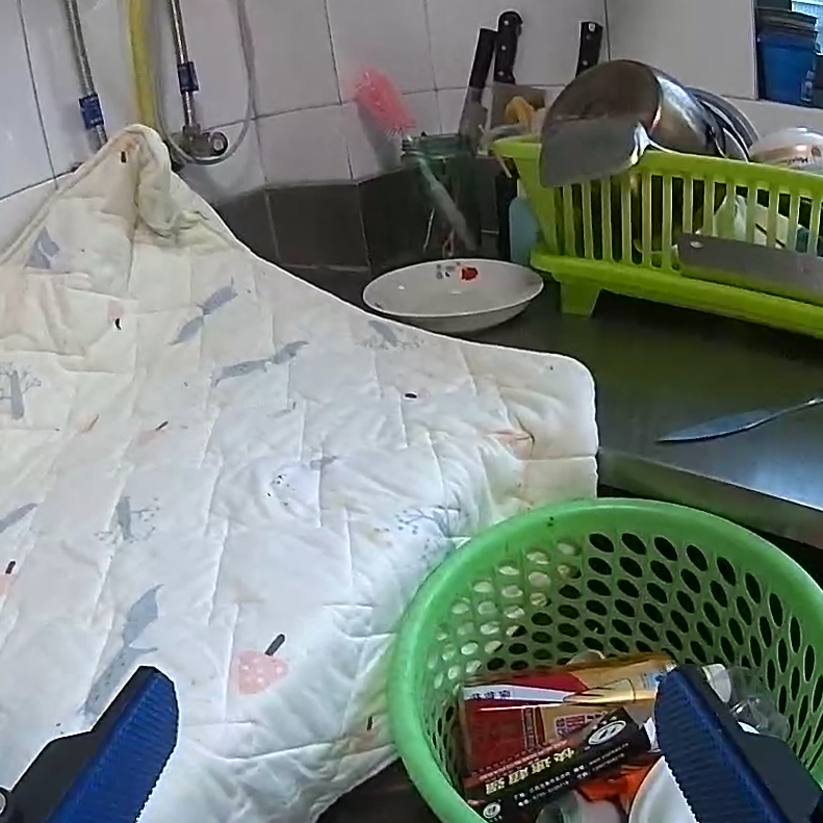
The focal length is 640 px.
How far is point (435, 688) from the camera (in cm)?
38.0
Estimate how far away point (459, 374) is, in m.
0.508
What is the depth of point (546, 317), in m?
0.619
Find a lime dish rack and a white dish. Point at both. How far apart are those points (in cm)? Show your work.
Lime dish rack: at (607, 233), depth ≈ 54.4 cm
White dish: at (439, 294), depth ≈ 67.0 cm
Gap in the image plane ≈ 15.5 cm
Depth gap = 67.0 - 54.4 = 12.6 cm
Total distance = √(gap in the image plane² + depth gap²) = √(15.5² + 12.6²) = 20.0 cm
